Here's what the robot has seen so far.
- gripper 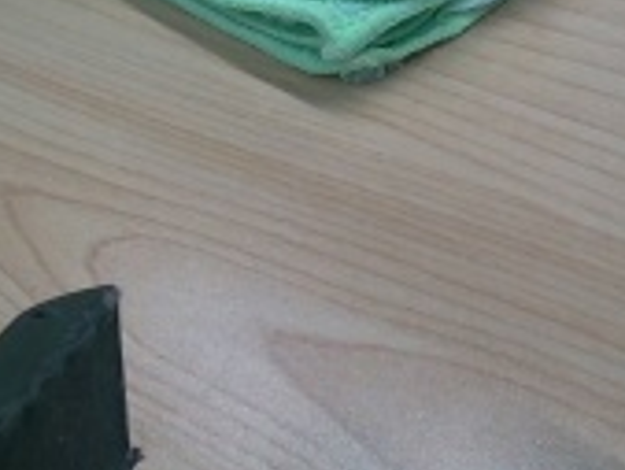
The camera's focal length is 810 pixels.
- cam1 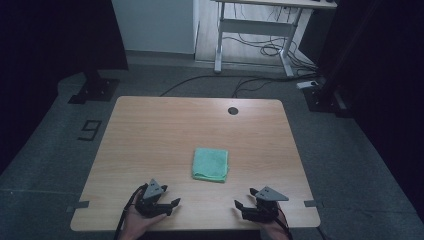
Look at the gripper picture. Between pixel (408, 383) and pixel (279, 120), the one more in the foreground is pixel (408, 383).
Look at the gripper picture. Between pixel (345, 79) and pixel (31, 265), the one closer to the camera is pixel (31, 265).
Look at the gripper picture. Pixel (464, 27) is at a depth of 18.5 cm.
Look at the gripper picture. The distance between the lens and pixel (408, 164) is 16.0 cm.
